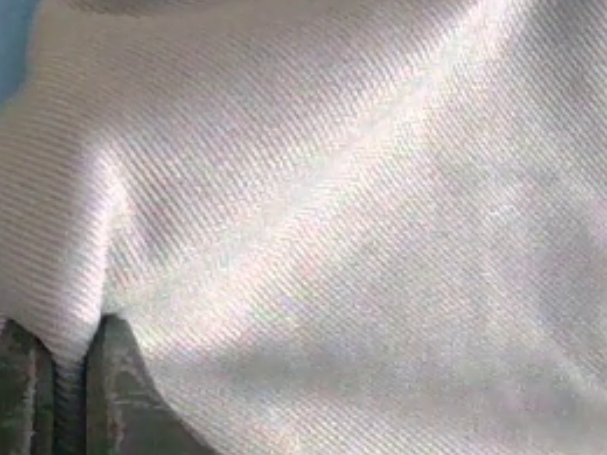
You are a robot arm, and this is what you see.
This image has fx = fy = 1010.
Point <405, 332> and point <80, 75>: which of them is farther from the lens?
point <405, 332>

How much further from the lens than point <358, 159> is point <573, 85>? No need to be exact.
about 0.03 meters

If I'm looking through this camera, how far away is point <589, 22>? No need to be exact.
about 0.20 meters

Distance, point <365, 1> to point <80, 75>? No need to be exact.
about 0.05 meters

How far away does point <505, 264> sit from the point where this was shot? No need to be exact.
about 0.20 meters

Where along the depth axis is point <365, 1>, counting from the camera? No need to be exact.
about 0.16 meters

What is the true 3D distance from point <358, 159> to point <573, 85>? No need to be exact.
about 0.05 meters

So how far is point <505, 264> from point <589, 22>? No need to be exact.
about 0.05 meters

